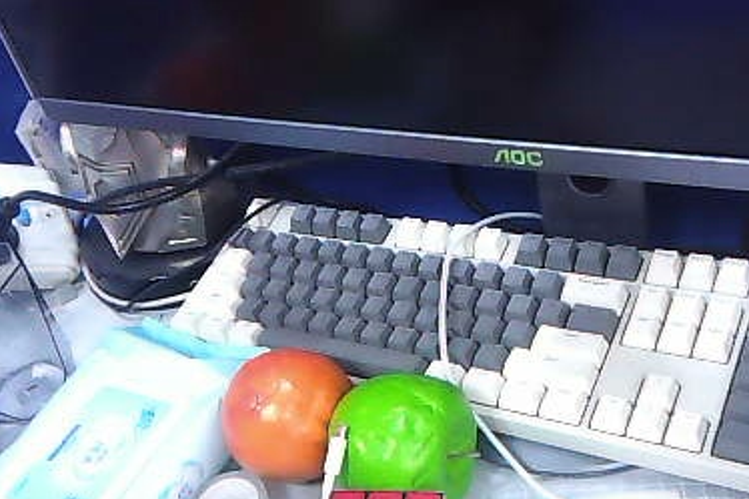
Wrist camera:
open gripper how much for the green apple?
7.7cm
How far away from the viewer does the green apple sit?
45.5cm
